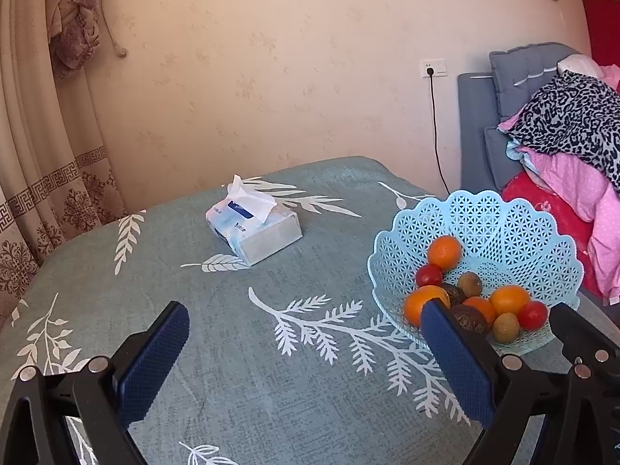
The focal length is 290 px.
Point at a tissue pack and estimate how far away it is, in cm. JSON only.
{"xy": [254, 239], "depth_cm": 36.2}
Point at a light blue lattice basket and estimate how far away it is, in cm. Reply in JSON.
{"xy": [510, 243], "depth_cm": 27.0}
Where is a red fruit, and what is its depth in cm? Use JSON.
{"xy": [534, 313], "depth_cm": 17.3}
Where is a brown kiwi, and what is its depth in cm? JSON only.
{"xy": [468, 317], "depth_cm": 18.8}
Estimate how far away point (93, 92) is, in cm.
84.8
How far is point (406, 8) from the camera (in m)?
1.048
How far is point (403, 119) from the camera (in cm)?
127.6
